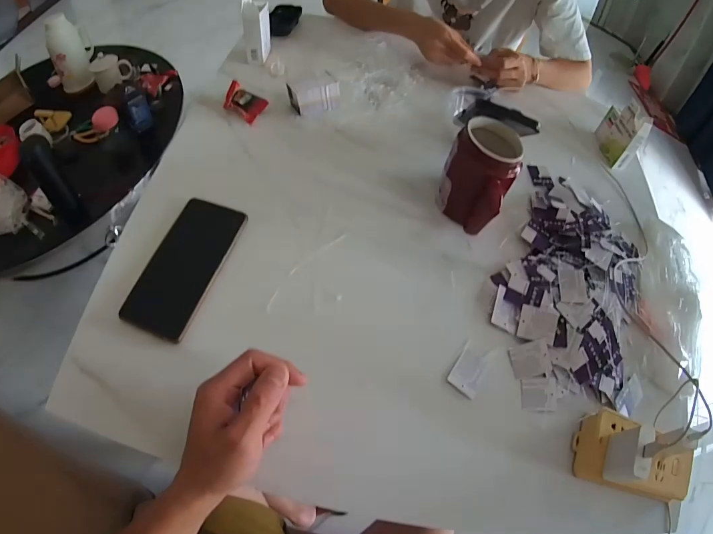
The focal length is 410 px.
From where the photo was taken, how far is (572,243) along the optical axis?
48.3 cm

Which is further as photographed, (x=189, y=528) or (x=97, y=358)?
(x=97, y=358)

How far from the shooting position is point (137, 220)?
41.8 cm

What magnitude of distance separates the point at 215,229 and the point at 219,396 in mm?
208

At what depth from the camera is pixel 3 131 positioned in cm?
86.4

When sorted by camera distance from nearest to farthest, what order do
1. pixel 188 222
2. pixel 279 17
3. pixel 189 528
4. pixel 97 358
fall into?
pixel 189 528, pixel 97 358, pixel 188 222, pixel 279 17

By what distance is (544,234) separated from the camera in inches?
19.49

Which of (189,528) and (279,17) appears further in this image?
(279,17)

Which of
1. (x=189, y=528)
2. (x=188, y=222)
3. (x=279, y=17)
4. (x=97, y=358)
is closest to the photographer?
(x=189, y=528)

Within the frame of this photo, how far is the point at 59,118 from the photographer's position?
0.876m

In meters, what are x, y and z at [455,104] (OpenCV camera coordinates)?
(0.149, -0.227, 0.539)

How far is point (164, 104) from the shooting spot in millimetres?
997

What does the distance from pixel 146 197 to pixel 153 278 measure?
12.0 cm

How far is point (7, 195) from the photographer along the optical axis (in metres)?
0.700

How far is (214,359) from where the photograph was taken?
35.6 cm

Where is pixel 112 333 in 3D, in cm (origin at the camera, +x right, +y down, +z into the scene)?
(-23.7, 6.4, 34.7)

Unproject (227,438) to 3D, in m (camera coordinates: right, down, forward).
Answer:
(-0.087, 0.120, 0.258)

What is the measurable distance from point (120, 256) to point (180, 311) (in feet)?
0.340

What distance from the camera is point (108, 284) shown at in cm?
37.0

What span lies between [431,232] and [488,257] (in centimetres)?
7.5

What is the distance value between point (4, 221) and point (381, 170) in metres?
0.834

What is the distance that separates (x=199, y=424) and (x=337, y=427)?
5.71 inches
